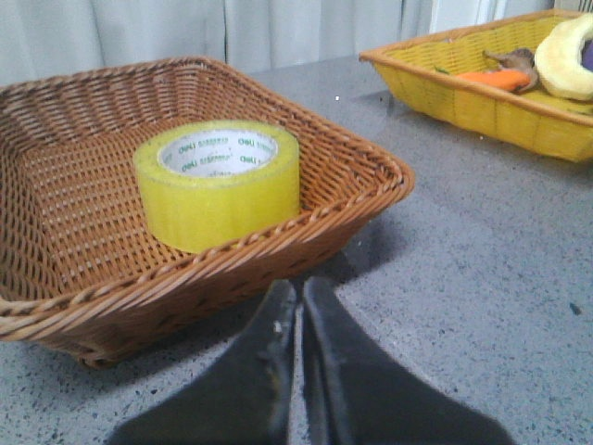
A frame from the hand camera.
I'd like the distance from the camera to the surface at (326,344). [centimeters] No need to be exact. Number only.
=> 8
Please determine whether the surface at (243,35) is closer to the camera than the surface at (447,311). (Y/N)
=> N.
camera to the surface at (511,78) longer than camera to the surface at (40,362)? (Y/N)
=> Y.
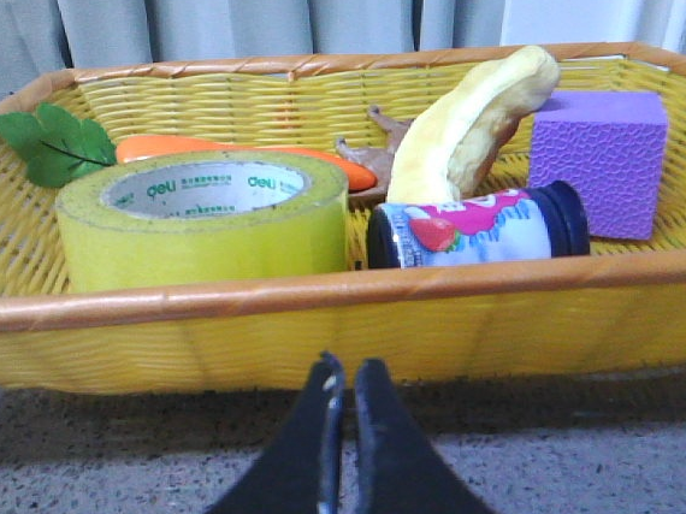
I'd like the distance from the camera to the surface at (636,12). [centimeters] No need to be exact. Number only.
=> 58
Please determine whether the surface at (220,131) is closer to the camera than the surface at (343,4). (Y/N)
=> Y.
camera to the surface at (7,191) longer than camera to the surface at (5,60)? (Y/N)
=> N.
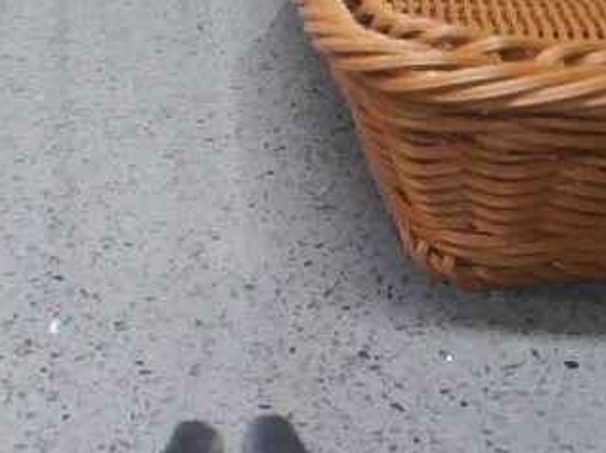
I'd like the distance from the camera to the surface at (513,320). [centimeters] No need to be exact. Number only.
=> 22
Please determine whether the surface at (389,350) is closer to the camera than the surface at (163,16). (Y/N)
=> Y.
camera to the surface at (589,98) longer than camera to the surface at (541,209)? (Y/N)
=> N.
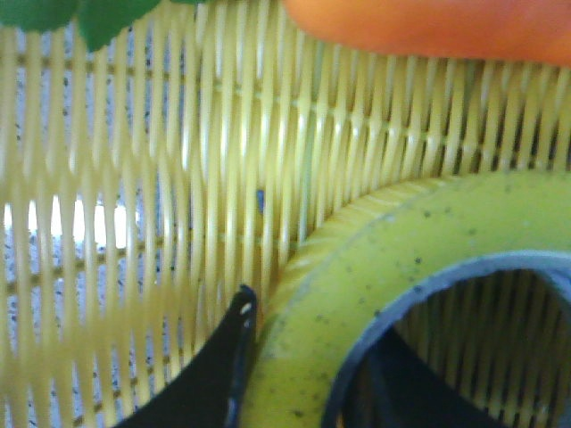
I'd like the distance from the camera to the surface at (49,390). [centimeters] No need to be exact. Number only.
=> 11
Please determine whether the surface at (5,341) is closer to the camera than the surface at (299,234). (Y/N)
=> Y.
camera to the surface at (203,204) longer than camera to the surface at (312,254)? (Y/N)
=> Y.
